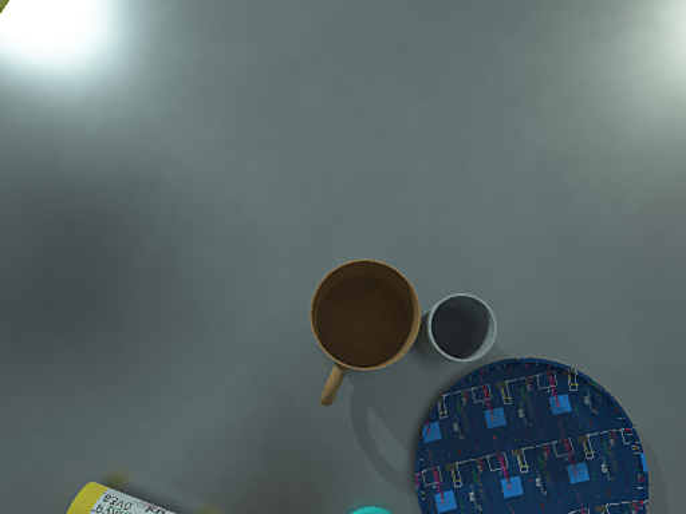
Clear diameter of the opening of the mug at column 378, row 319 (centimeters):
8 centimeters
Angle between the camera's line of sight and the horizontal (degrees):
79 degrees
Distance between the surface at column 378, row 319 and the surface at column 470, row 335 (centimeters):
8 centimeters
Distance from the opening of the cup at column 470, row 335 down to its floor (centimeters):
7 centimeters
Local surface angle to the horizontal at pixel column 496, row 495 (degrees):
0 degrees
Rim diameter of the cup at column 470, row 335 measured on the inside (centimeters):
5 centimeters
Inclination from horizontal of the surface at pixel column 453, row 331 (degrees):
0 degrees
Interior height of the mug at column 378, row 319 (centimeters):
7 centimeters
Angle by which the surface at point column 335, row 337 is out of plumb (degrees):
90 degrees
